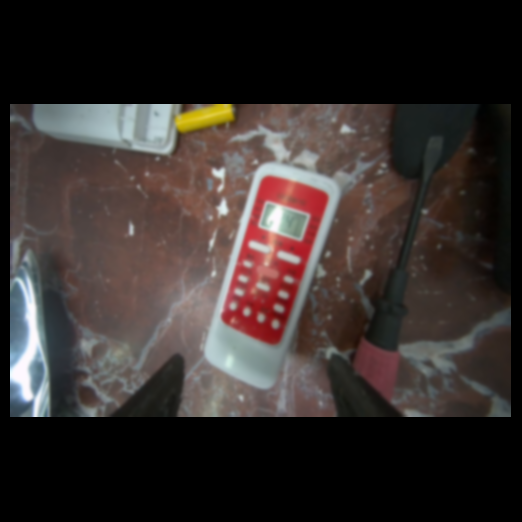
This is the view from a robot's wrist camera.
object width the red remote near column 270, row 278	0.05 m
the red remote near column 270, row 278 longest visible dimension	0.13 m
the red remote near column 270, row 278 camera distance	0.11 m
